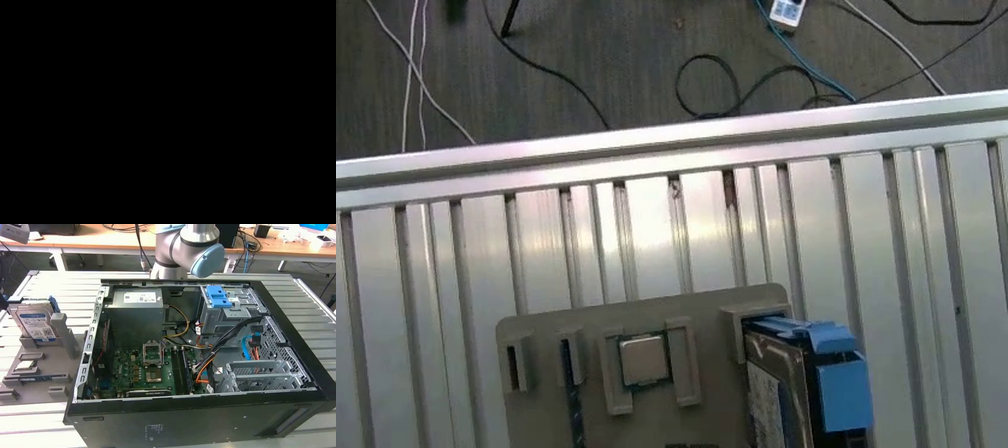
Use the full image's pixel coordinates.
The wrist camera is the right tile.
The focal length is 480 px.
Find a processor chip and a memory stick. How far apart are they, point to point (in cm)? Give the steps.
Processor chip: pixel (643, 360), depth ≈ 32.7 cm
Memory stick: pixel (575, 410), depth ≈ 31.9 cm
Difference in the image plane ≈ 5.6 cm
Depth difference = 32.7 − 31.9 = 0.8 cm
Straight-line distance = √(difference in the image plane² + depth difference²) = √(5.6² + 0.8²) = 5.7 cm
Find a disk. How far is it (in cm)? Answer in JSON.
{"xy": [776, 410], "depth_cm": 24.1}
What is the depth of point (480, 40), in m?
1.207
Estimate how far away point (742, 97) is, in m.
1.215
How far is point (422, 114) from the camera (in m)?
1.204
